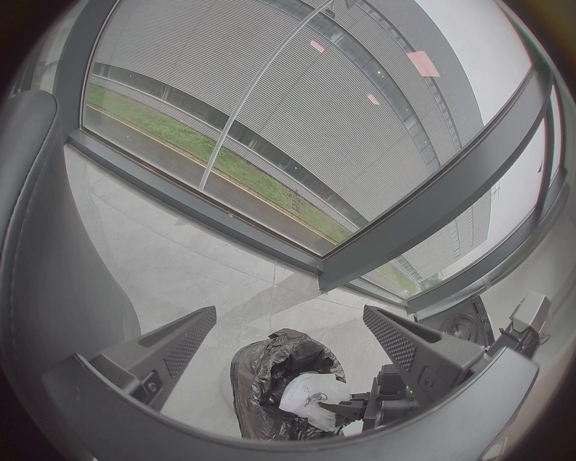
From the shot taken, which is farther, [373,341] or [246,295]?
[373,341]

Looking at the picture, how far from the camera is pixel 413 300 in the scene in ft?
4.520

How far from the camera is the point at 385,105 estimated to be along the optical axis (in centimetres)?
32.5

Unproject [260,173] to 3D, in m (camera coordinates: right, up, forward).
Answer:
(-0.093, 0.198, 0.507)

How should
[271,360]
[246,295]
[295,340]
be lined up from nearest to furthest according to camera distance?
[271,360] → [295,340] → [246,295]

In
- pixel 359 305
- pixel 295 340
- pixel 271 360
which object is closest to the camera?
pixel 271 360

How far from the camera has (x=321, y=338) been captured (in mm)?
575

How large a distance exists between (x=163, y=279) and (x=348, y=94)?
72.9 cm

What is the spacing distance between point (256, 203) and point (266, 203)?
0.128ft

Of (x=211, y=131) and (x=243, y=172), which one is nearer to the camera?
(x=211, y=131)

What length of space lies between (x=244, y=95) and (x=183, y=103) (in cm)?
19.8

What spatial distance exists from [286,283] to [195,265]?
36.9 cm

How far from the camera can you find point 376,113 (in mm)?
346

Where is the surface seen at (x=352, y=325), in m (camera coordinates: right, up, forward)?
(0.353, -0.513, 0.735)

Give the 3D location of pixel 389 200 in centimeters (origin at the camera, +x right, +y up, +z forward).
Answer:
(41.4, 12.6, 55.8)

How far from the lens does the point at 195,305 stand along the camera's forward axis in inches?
14.99

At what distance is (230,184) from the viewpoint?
536 millimetres

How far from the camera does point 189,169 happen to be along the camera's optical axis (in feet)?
1.592

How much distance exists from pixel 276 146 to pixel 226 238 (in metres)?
0.381

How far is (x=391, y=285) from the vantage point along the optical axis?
1136 millimetres

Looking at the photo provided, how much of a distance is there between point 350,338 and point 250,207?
2.629 feet

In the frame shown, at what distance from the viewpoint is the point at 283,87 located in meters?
0.320

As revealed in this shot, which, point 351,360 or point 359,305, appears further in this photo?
point 359,305
